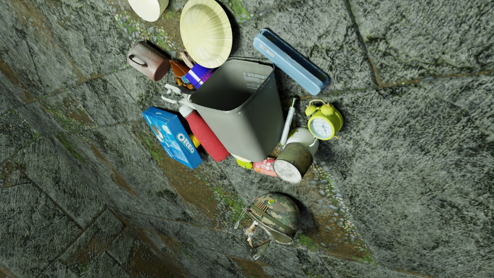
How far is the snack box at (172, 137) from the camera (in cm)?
139.2
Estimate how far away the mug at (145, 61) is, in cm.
111.7
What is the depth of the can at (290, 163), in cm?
97.9
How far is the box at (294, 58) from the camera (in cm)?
87.3
